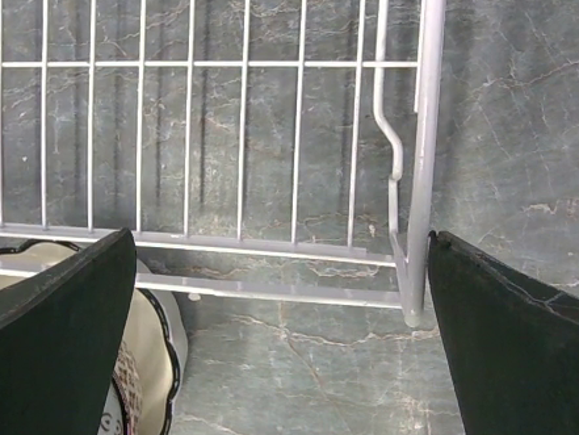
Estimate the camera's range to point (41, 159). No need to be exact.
Approx. 12 in.
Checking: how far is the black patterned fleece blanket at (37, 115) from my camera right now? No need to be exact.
Black patterned fleece blanket not found.
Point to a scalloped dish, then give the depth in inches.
(149, 360), 10 in
